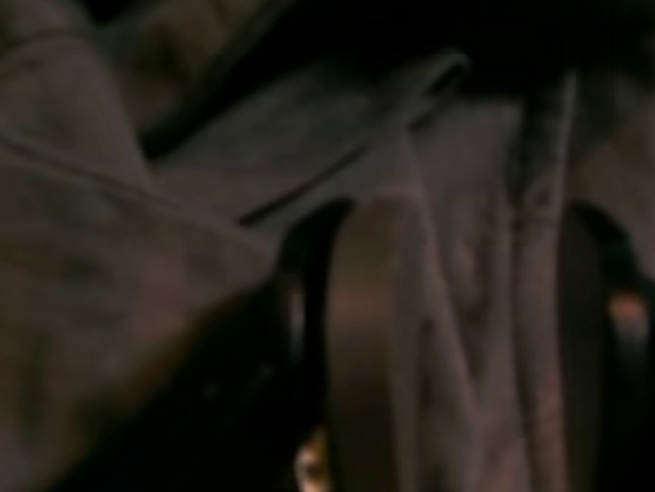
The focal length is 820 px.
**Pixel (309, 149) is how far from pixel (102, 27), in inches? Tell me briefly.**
The distance is about 1.5 inches.

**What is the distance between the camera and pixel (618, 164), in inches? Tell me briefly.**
The camera is 5.7 inches from pixel (618, 164).

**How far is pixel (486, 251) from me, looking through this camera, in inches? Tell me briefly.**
Roughly 6.1 inches.

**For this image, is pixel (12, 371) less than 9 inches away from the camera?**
Yes.

